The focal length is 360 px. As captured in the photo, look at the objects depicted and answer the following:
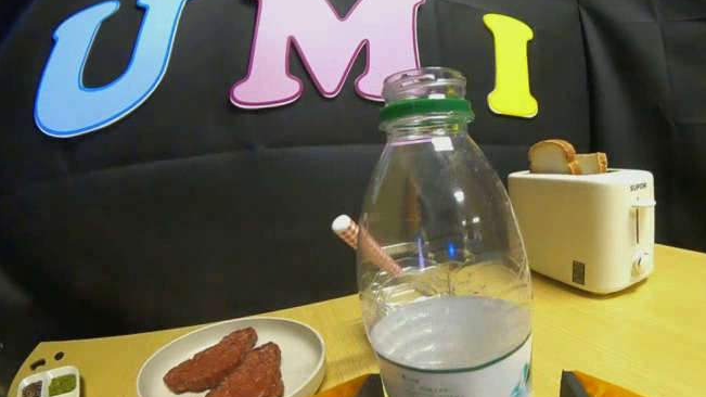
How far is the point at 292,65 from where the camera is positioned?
53.8cm

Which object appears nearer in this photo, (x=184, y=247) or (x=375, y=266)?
(x=375, y=266)

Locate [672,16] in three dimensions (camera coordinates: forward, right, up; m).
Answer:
(0.577, 0.815, 0.669)

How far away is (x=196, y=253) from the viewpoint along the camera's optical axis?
490 millimetres

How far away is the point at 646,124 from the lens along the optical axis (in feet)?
2.361

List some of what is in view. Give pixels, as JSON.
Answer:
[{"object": "uncapped clear plastic bottle", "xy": [447, 296]}]

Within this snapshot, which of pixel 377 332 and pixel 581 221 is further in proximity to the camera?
pixel 581 221

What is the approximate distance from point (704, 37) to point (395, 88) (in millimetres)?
1069

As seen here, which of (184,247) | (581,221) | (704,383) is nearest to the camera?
(704,383)

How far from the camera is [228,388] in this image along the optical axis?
26.2 cm

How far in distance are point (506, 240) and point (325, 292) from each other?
48.3 cm

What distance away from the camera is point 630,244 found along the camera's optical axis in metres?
0.314

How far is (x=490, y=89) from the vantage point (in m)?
0.680

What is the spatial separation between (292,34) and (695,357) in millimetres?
714

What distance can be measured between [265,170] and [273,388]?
1.158 ft

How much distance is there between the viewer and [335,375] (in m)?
0.281

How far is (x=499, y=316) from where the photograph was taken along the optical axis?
3.85 inches

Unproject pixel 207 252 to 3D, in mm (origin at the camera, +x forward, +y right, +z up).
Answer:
(495, -222, -81)
